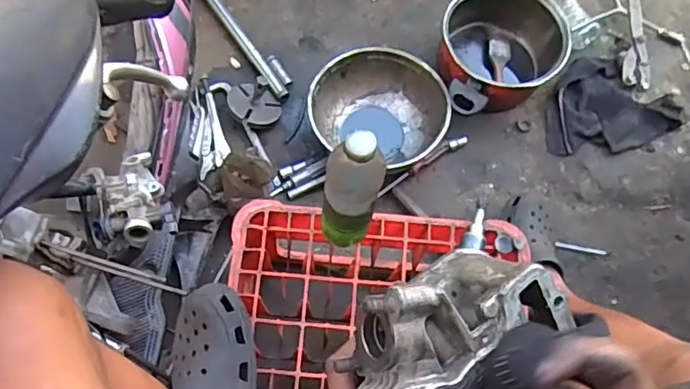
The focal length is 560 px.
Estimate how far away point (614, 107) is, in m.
1.115
